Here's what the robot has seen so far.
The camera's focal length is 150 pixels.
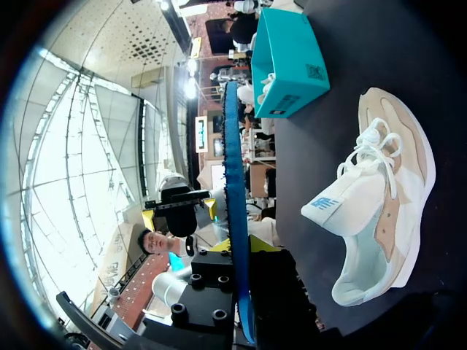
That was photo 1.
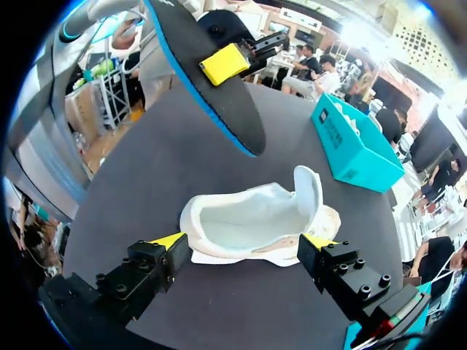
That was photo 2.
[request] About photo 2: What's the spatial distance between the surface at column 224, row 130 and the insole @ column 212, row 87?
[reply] 0.1 ft
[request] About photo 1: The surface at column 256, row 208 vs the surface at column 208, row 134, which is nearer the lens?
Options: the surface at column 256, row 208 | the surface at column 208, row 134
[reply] the surface at column 256, row 208
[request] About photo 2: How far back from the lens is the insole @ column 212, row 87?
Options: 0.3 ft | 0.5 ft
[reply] 0.3 ft
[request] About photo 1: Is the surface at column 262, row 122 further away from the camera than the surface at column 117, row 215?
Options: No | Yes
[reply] No
